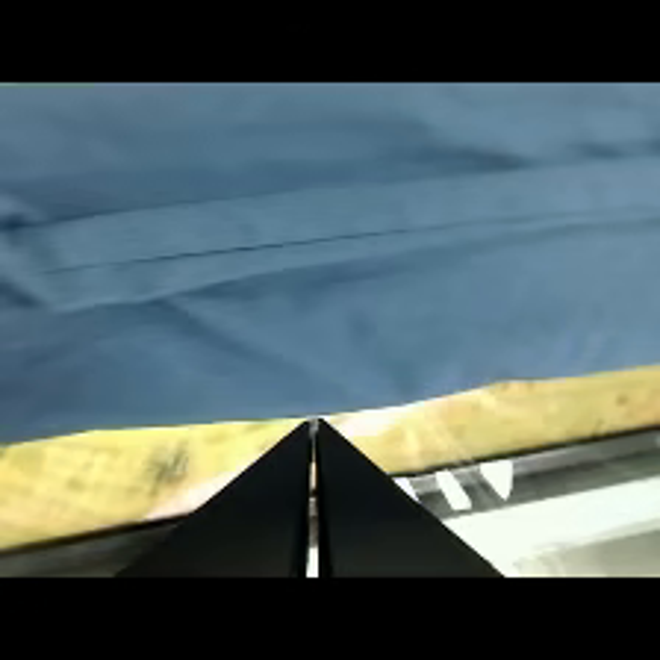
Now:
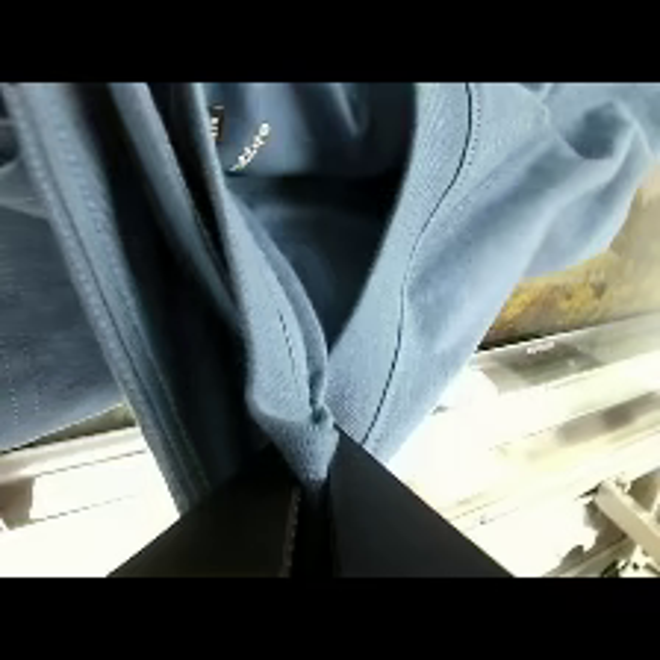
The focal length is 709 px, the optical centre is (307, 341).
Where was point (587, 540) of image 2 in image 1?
out of view
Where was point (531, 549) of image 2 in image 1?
out of view
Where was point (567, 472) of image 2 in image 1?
out of view
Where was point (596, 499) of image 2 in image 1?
out of view
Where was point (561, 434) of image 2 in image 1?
out of view
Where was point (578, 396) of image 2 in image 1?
out of view
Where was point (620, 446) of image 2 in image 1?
out of view
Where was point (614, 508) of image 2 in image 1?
out of view
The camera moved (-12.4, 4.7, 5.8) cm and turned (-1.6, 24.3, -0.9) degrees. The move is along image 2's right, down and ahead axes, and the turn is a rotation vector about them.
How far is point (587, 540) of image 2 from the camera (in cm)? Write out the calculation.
In image 1: out of view, so can't triangulate
Depth by eye ≈ 58.8 cm
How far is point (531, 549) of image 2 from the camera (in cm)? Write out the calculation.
In image 1: out of view, so can't triangulate
Depth by eye ≈ 54.0 cm
